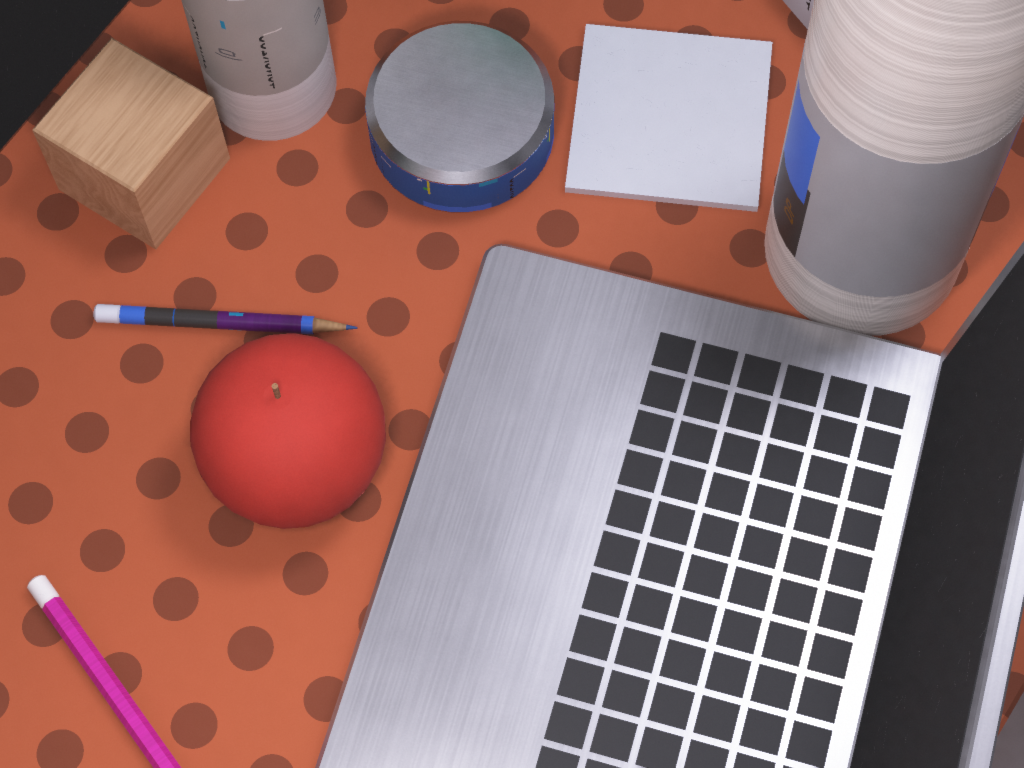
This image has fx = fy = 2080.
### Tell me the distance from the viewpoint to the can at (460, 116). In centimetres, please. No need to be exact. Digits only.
93

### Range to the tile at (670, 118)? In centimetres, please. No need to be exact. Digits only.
96

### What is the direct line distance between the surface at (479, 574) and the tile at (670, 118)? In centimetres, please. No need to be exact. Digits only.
24

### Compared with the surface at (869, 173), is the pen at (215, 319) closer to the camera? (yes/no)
no

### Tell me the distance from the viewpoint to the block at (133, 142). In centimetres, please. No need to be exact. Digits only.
90

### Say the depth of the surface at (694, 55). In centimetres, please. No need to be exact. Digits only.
97

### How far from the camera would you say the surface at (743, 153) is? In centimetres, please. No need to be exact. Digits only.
95

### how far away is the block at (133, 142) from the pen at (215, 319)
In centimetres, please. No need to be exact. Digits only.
8

